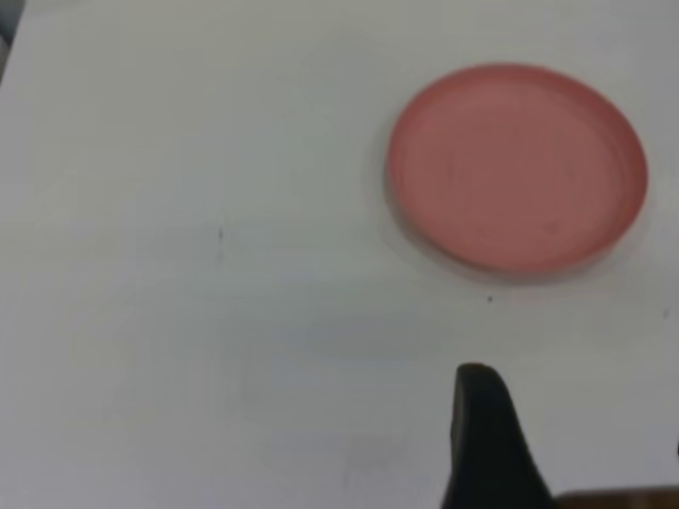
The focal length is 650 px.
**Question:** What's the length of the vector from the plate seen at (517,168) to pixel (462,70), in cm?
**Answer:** It comes to 9.9 cm.

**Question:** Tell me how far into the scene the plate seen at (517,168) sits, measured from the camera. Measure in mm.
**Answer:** I'd say 515 mm.

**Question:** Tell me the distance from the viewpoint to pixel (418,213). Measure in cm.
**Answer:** Estimated at 49.5 cm.

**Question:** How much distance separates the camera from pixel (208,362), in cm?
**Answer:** 44.9 cm, roughly.

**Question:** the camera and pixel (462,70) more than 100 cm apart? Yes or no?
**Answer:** no

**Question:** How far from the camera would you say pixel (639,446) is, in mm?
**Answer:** 414 mm.

